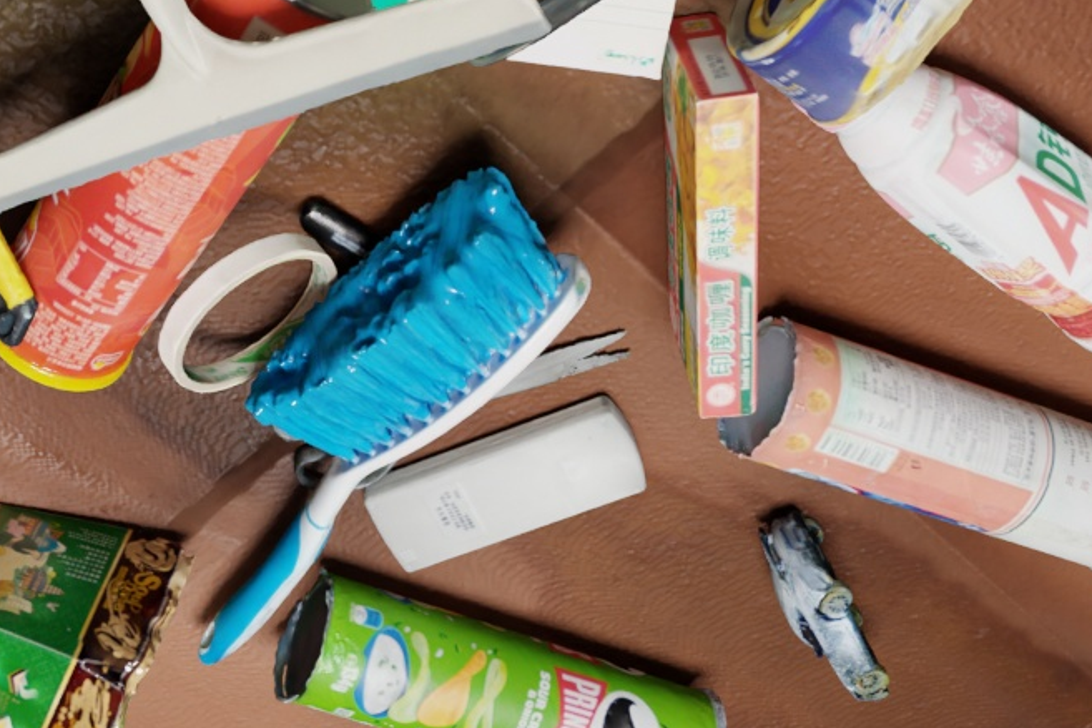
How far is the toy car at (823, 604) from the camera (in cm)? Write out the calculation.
Edge pixels: (774, 510), (866, 701)
Physical size ≈ 11.1 cm
Apparent size = √((866 - 774)² + (701 - 510)²) = 212 px
Focal length ≈ 1530 px
Distance from the camera = focal length · physical size / apparent size = 1530 · 11.1 / 212 = 80.1 cm
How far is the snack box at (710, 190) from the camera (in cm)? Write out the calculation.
Edge pixels: (712, 12), (710, 419)
Physical size ≈ 17.2 cm
Apparent size = √((712 - 710)² + (419 - 12)²) = 407 px
Distance from the camera = focal length · physical size / apparent size = 1530 · 17.2 / 407 = 64.7 cm
